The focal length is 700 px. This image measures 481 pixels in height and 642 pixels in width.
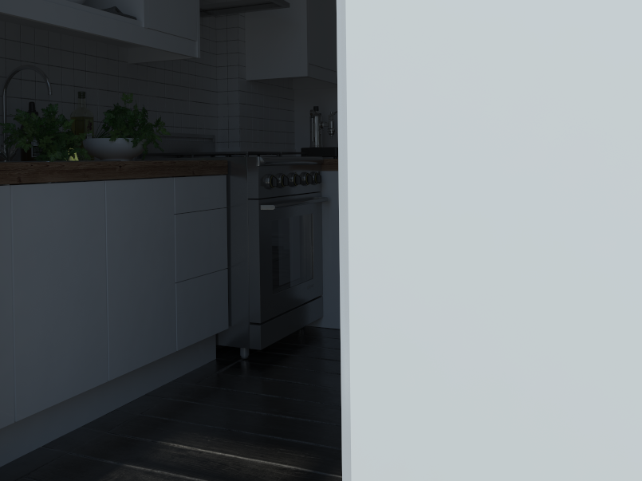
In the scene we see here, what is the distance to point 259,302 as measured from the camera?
3.06m

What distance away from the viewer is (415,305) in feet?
1.45

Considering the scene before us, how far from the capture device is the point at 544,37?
0.39 metres

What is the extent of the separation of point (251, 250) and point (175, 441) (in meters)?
1.00

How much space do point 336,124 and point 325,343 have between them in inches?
62.0

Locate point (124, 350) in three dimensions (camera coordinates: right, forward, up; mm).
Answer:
(-681, 2449, -377)

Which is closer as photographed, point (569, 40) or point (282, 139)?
point (569, 40)

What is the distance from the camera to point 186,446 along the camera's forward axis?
7.27 ft

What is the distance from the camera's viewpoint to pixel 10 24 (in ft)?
8.25

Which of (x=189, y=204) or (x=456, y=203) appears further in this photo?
(x=189, y=204)

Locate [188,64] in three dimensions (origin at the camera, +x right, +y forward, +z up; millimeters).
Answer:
(-698, 3611, 928)

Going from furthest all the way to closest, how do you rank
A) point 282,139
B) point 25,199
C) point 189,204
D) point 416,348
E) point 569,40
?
point 282,139 > point 189,204 > point 25,199 > point 416,348 > point 569,40

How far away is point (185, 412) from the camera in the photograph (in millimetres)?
2502

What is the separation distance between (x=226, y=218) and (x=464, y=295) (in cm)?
267

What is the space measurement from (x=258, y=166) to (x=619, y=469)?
266 centimetres

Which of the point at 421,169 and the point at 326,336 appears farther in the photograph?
the point at 326,336

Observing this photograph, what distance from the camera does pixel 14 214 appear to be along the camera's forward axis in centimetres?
196

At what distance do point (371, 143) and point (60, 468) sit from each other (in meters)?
1.93

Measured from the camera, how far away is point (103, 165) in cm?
228

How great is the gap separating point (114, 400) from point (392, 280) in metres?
2.28

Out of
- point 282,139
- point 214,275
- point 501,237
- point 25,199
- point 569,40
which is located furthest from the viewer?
point 282,139

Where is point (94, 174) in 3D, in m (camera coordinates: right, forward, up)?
(-0.74, 2.25, 0.21)

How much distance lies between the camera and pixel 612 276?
40cm
